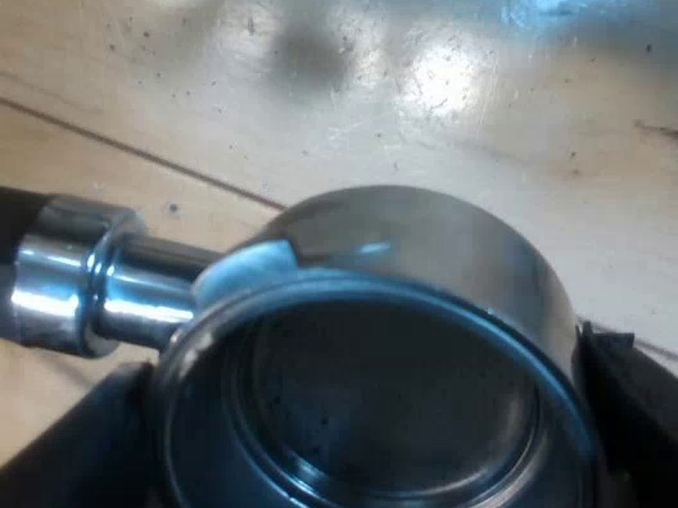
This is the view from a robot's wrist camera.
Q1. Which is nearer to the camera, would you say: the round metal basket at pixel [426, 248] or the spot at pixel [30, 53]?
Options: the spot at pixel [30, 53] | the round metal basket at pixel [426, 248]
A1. the round metal basket at pixel [426, 248]

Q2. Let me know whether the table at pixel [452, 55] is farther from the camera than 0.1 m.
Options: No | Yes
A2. Yes

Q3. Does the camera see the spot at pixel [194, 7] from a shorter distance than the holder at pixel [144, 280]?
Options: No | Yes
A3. No

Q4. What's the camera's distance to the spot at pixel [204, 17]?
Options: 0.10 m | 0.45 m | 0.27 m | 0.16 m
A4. 0.27 m

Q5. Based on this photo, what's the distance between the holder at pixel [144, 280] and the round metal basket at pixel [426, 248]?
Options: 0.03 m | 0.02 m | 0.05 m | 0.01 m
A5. 0.05 m

